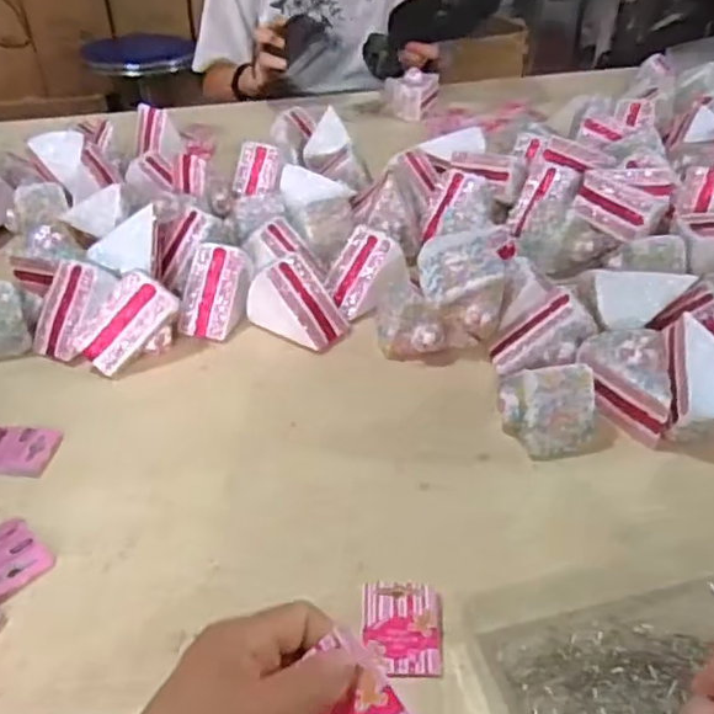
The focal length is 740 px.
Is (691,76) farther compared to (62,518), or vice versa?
(691,76)

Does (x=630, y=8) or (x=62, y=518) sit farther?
(x=630, y=8)

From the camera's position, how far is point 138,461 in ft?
1.827

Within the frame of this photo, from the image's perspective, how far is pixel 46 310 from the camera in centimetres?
65.3

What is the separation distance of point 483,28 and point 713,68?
1441 mm

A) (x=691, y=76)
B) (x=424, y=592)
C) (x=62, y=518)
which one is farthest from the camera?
(x=691, y=76)

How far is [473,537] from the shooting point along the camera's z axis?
1.621 feet

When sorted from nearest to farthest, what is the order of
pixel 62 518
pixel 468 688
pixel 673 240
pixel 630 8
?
1. pixel 468 688
2. pixel 62 518
3. pixel 673 240
4. pixel 630 8

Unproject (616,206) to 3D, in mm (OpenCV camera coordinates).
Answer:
(275, -160, 782)

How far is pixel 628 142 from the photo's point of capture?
89.9 centimetres

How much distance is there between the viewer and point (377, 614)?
442mm

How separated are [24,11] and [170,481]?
6.167ft

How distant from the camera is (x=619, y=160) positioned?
0.860 meters

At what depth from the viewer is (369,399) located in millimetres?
616

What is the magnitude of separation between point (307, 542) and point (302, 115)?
656 mm

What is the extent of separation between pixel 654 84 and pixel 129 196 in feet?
2.530

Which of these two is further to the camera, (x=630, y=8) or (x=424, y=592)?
(x=630, y=8)

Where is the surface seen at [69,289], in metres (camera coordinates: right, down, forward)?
(-0.251, -0.058, 0.648)

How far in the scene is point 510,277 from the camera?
0.652m

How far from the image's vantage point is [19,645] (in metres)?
0.430

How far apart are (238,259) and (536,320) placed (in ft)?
0.906

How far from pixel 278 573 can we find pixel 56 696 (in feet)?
0.473

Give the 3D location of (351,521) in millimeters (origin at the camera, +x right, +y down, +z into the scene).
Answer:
(-4, 115, 512)
